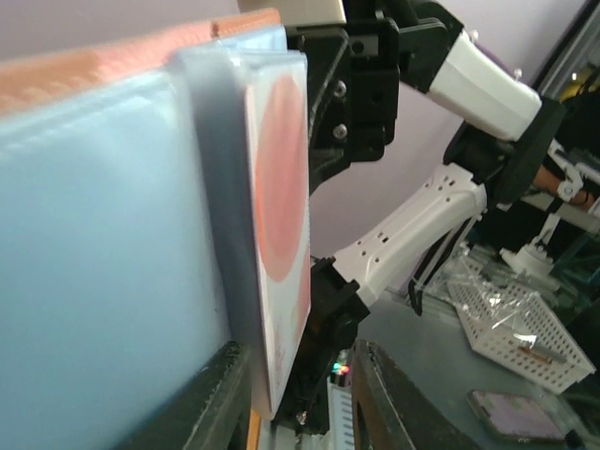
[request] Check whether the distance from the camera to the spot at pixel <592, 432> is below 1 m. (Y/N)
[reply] Y
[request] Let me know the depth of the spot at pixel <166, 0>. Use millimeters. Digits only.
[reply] 624
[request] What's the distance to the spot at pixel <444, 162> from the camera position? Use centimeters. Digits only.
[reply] 47.5
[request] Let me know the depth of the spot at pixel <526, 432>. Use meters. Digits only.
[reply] 0.584
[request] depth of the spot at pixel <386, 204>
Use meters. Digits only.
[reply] 0.775
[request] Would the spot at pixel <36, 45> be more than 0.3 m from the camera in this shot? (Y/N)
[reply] Y
